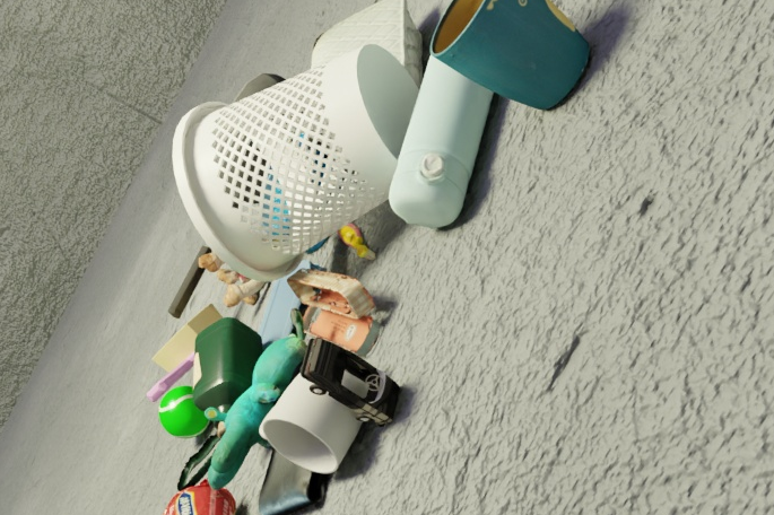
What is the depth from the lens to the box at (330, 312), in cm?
101.4
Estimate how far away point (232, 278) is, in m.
1.28
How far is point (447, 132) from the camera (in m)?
0.89
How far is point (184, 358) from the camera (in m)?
1.27
